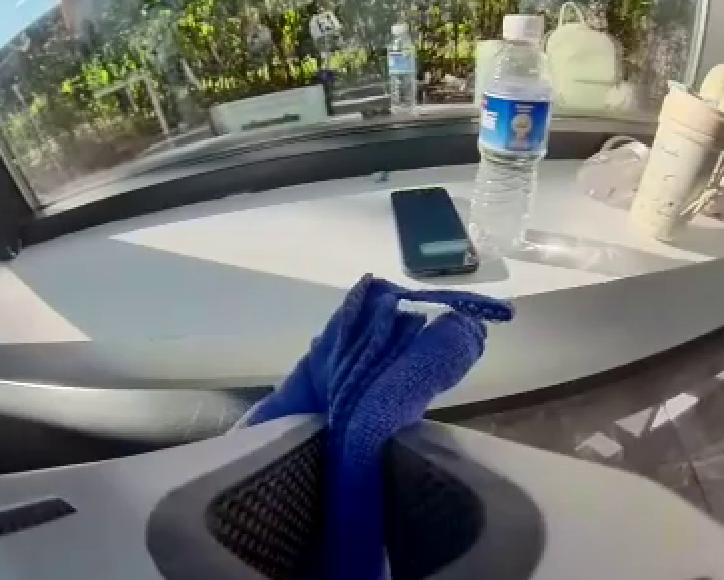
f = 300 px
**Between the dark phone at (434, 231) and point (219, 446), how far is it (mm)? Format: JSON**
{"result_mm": 321}

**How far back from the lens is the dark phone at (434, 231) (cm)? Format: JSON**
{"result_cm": 35.0}

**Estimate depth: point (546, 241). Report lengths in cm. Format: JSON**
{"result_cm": 33.3}

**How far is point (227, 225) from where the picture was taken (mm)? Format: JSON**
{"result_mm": 429}

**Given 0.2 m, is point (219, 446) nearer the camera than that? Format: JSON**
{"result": true}

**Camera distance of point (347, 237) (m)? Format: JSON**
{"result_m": 0.375}

